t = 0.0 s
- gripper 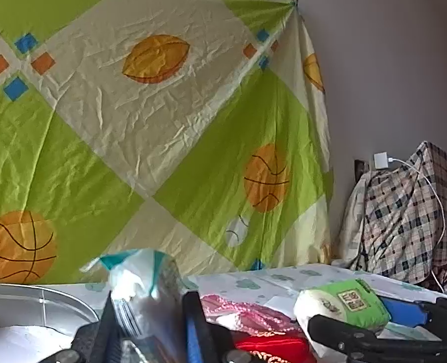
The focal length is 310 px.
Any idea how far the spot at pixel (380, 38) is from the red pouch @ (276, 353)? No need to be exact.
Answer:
approximately 130 cm
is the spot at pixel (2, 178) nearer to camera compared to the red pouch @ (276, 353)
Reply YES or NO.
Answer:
NO
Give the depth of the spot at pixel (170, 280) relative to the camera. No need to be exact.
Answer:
approximately 10 cm
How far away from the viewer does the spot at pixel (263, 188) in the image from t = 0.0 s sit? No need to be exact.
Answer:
approximately 72 cm
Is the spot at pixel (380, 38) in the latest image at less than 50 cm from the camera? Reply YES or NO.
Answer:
NO
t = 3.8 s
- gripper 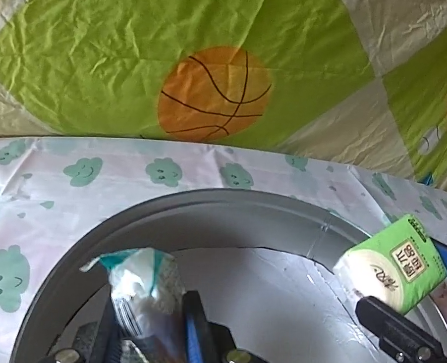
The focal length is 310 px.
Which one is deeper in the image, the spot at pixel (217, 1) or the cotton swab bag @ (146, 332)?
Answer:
the spot at pixel (217, 1)
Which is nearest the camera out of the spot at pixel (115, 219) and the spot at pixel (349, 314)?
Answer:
the spot at pixel (115, 219)
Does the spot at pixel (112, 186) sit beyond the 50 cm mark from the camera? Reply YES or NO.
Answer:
NO
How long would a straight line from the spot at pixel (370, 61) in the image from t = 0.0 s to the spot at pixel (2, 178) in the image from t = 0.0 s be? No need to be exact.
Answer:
approximately 121 cm
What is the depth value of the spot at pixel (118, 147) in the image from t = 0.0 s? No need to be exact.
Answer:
approximately 53 cm
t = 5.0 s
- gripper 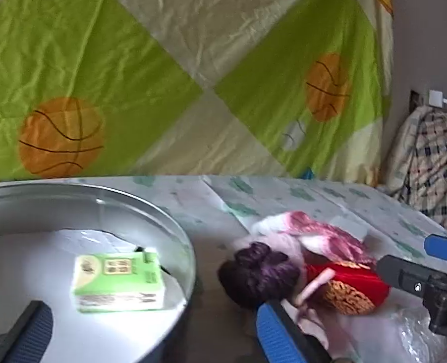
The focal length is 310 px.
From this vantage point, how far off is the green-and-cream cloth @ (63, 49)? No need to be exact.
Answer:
approximately 39 cm
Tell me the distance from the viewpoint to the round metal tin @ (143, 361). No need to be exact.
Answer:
approximately 10 cm
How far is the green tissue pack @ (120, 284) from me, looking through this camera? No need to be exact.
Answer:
approximately 20 cm
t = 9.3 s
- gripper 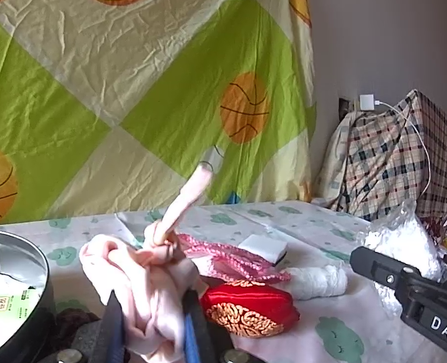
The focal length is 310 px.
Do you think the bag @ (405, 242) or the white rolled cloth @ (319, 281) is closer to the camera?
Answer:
the bag
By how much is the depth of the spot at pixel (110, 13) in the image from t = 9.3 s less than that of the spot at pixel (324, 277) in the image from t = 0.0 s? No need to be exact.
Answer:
18 cm
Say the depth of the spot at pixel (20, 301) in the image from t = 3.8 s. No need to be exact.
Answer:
approximately 17 cm
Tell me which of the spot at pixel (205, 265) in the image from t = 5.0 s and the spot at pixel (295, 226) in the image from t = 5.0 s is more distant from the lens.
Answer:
the spot at pixel (205, 265) in the image from t = 5.0 s
